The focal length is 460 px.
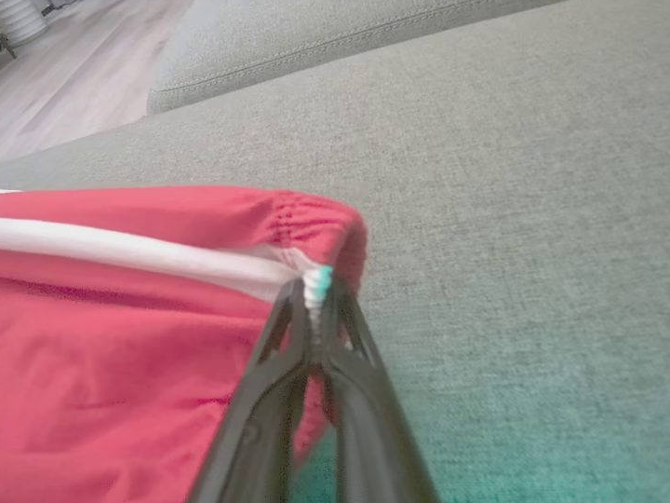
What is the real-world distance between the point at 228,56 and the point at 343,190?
35.5 centimetres

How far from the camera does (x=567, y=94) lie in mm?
197

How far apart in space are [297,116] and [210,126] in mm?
58

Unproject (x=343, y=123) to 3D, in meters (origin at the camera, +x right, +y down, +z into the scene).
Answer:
(0.004, -0.063, 0.226)

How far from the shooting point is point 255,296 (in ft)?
0.391

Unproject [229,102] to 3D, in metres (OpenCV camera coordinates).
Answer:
(-0.069, -0.096, 0.295)

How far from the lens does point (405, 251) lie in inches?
6.10

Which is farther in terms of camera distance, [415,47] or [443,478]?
[415,47]

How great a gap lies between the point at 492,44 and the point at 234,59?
0.295 metres

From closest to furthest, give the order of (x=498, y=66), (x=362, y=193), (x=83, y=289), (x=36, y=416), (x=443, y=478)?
(x=443, y=478) → (x=36, y=416) → (x=83, y=289) → (x=362, y=193) → (x=498, y=66)

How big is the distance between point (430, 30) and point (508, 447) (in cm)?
41.1

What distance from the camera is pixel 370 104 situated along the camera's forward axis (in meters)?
0.234

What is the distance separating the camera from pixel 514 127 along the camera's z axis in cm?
18.9

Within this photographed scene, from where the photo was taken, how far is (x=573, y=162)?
16.6 centimetres

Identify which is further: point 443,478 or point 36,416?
point 36,416

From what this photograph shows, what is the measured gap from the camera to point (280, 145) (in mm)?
225

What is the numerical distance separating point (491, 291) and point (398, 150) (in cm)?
8.3

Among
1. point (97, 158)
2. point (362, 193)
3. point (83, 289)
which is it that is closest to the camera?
point (83, 289)

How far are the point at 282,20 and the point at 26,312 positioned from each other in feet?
1.354

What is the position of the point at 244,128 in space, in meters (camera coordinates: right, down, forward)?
(-0.050, -0.069, 0.253)

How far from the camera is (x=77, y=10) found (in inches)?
117.32

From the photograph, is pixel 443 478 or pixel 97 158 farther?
pixel 97 158

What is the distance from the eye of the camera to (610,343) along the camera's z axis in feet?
0.389
